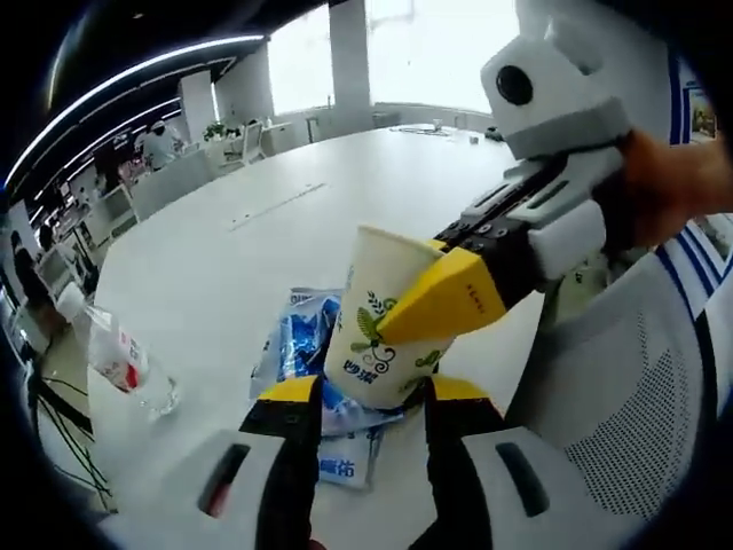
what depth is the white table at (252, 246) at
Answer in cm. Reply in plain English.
From the lens, the white table at (252, 246) is about 40.1 cm away.
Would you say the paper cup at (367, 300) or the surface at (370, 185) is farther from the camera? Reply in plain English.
Comparing how far the paper cup at (367, 300) and the surface at (370, 185) are from the camera, the farther is the surface at (370, 185).
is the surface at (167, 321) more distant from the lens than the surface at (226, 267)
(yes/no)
No
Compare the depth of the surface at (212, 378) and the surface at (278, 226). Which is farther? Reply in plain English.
Depth comparison of the surface at (212, 378) and the surface at (278, 226): the farther is the surface at (278, 226).
